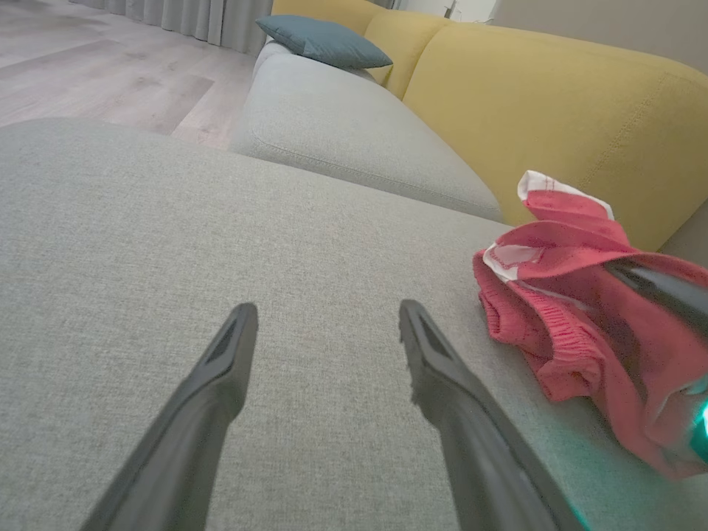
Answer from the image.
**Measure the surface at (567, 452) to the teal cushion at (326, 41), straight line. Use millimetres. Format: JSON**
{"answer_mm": 1721}

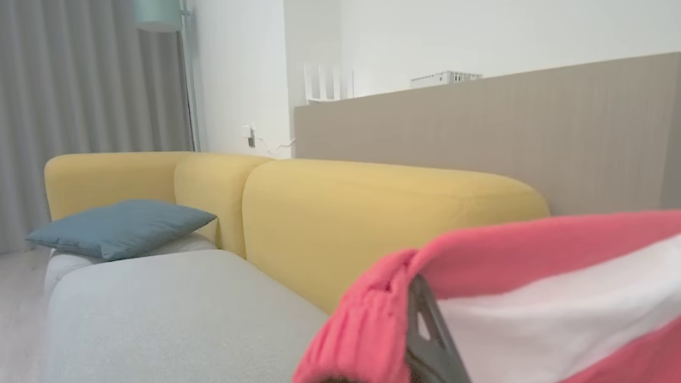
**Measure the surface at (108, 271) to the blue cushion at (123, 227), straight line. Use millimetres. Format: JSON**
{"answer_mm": 320}

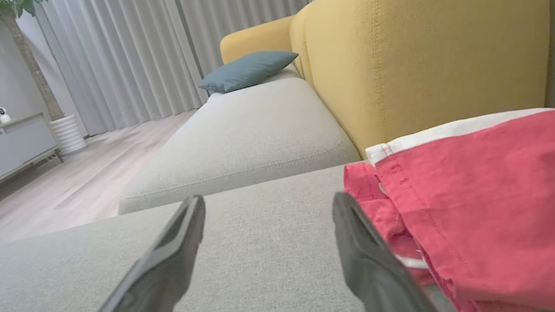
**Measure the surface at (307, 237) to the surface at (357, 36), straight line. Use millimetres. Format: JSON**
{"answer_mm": 414}

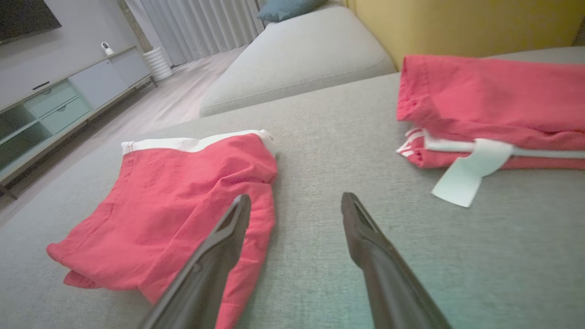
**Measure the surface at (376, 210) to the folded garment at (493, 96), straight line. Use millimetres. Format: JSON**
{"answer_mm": 139}

